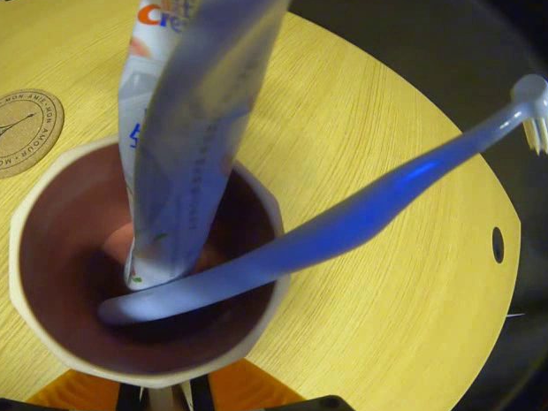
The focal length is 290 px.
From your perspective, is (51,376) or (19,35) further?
(19,35)

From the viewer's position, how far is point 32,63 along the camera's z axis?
0.159m

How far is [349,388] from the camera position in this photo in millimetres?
168

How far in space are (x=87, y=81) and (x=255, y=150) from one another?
14.9cm

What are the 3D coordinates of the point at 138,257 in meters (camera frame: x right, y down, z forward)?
(-0.042, 0.019, 0.080)

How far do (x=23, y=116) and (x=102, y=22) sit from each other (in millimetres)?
160

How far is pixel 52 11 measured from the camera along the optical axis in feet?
0.627

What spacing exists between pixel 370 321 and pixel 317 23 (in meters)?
0.384

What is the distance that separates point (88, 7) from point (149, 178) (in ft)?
1.147

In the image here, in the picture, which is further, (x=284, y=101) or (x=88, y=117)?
(x=284, y=101)

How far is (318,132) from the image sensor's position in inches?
8.95

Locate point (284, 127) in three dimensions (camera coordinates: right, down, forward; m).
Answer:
(0.011, -0.067, 0.215)

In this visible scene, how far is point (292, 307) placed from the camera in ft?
0.558

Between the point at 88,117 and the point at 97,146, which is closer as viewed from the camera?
the point at 97,146

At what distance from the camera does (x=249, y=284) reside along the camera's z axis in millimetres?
68

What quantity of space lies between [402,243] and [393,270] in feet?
0.089

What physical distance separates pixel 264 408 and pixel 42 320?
0.072 metres

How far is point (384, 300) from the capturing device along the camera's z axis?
20.0 cm

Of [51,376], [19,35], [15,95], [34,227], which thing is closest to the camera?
[34,227]

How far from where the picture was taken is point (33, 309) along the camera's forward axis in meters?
0.048

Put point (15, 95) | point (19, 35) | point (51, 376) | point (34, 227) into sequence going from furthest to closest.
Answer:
point (19, 35) > point (15, 95) > point (51, 376) > point (34, 227)

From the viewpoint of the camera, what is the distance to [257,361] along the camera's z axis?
151 millimetres

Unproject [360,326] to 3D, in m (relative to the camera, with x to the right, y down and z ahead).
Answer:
(0.071, 0.094, 0.185)
